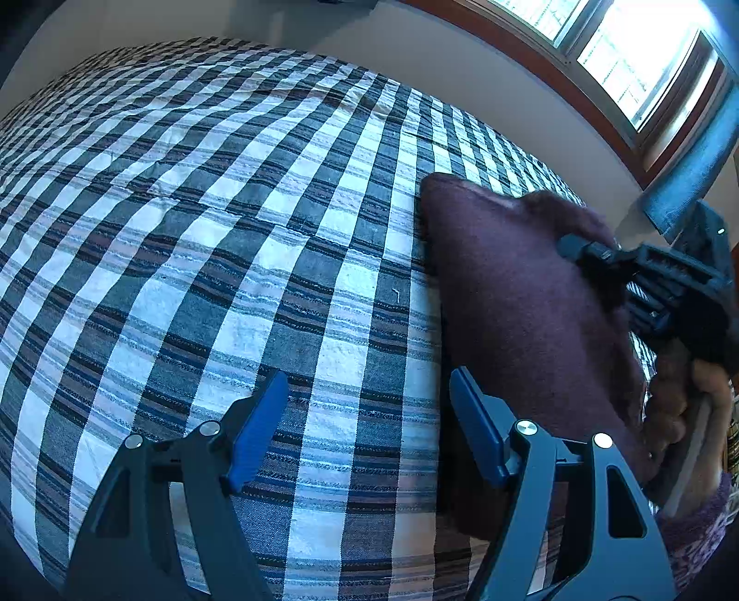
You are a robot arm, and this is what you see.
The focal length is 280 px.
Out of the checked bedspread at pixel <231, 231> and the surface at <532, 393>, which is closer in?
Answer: The surface at <532, 393> is nearer the lens.
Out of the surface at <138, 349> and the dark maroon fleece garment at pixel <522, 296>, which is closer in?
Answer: The surface at <138, 349> is nearer the lens.
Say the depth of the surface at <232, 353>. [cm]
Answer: That's 11.5 centimeters.
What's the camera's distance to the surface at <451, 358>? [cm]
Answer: Looks like 15.7 centimeters.
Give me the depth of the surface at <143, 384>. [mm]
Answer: Estimated at 89 millimeters.
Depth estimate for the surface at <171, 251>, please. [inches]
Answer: I'd estimate 5.0 inches.
